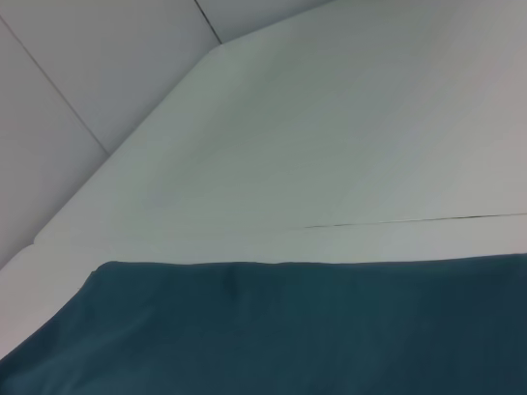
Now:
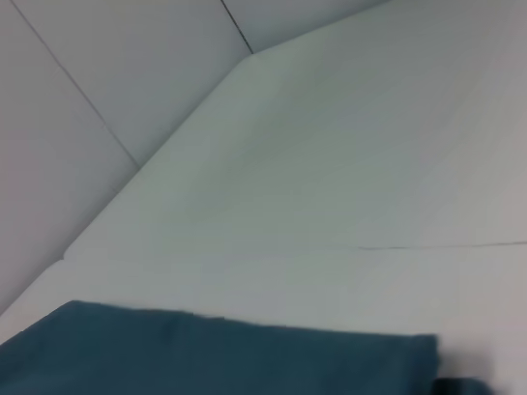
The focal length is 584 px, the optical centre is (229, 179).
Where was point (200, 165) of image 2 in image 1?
[167, 152]
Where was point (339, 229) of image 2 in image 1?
[291, 209]
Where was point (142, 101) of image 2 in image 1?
[112, 91]
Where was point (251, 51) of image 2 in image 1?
[220, 42]
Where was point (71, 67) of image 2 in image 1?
[40, 56]
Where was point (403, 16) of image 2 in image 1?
[361, 10]
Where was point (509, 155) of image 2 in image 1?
[442, 140]
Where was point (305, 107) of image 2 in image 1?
[267, 96]
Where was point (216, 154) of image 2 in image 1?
[182, 141]
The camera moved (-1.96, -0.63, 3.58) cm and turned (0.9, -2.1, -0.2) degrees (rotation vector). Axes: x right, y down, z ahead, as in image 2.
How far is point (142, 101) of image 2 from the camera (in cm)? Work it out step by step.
Match in image 1: (112, 91)
Lens distortion: small
With the camera's turn undone = (112, 91) rotated by (-0.9, 2.1, 0.2) degrees = (135, 101)
Shift in x = 135 - 142 = -7 px, too small to triangulate
Depth by eye ~ 105.5 cm
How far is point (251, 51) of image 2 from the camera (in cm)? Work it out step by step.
Match in image 1: (220, 42)
Lens distortion: small
With the camera's turn undone = (220, 42) rotated by (-0.9, 2.1, 0.2) degrees = (242, 52)
Shift in x = 242 - 251 = -9 px, too small to triangulate
Depth by eye ~ 122.4 cm
